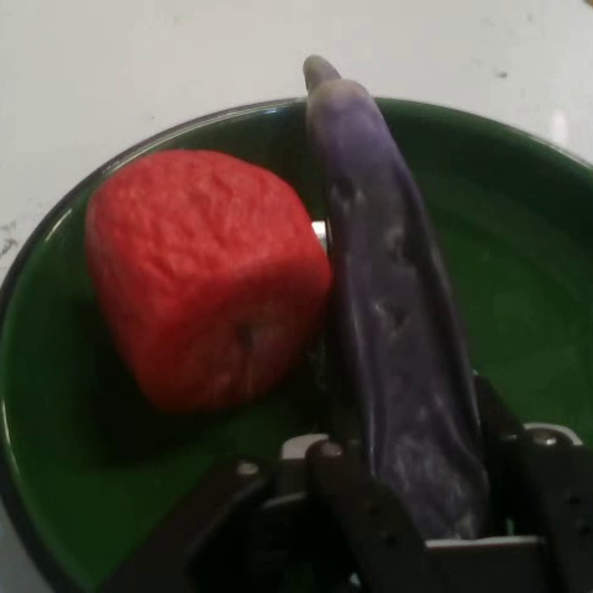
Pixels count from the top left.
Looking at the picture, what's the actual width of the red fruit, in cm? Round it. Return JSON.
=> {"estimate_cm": 6}
